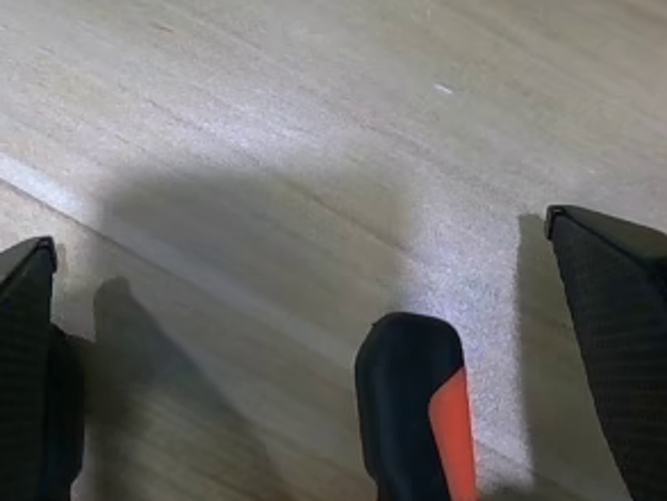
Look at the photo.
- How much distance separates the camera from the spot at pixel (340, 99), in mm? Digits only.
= 150
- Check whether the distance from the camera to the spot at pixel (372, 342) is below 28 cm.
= yes
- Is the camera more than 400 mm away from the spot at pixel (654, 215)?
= no
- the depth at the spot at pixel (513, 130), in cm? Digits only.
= 15
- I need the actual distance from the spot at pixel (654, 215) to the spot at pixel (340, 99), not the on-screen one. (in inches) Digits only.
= 2
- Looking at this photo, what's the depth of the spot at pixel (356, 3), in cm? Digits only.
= 15
